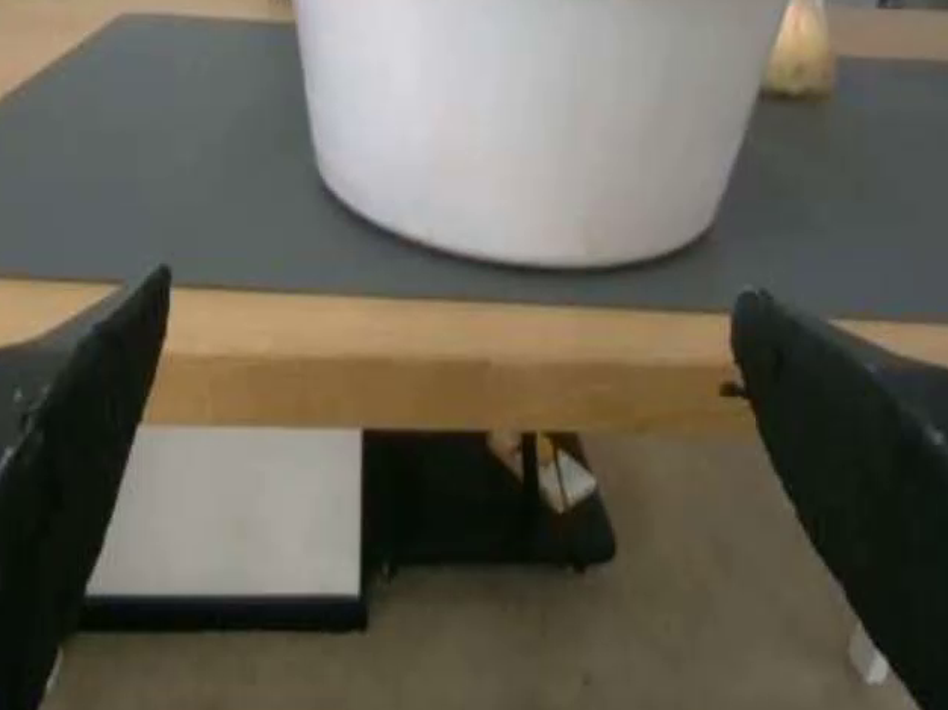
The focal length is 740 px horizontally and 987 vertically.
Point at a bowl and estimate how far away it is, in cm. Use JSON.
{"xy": [553, 71], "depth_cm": 25.3}
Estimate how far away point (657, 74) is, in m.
0.257
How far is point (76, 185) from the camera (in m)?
0.346
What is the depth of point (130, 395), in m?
0.114
